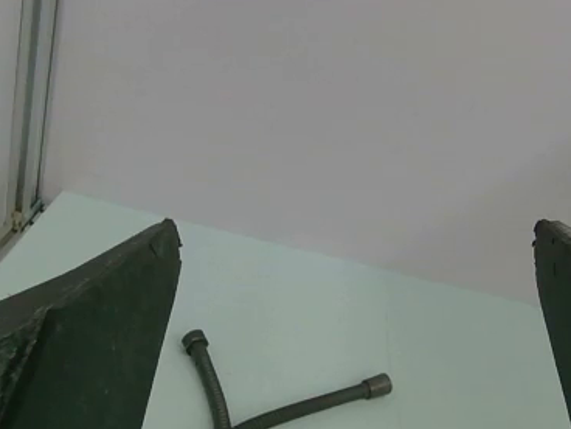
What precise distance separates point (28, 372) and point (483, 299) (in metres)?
0.797

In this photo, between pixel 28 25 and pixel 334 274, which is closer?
pixel 28 25

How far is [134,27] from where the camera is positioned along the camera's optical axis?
0.681 meters

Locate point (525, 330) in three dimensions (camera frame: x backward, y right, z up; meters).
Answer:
(-0.778, 0.315, -0.153)

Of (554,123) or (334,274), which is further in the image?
(334,274)

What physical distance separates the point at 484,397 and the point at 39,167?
1.919ft

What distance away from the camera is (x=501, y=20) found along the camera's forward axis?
0.641 meters

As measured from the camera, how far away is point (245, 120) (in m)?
0.727

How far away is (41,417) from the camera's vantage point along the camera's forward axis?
9.1 centimetres

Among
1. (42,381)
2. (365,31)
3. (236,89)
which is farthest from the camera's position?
(236,89)

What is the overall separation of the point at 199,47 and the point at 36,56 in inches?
6.88

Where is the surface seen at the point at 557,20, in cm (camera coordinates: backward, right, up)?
(-63.5, 30.6, 21.7)

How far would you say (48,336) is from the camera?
0.092 m

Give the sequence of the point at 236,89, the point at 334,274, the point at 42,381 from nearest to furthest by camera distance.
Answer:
the point at 42,381
the point at 236,89
the point at 334,274

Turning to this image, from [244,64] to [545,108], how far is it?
0.361m

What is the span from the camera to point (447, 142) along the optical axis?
2.366 feet

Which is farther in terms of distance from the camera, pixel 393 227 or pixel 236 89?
pixel 393 227

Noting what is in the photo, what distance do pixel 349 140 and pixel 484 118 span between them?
0.165 metres

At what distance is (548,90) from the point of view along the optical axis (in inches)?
26.64

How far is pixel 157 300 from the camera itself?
139 mm

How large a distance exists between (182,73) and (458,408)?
47.7 centimetres

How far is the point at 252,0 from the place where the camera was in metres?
0.655

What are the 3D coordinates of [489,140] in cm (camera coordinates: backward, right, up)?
(-71.6, 25.0, 9.0)
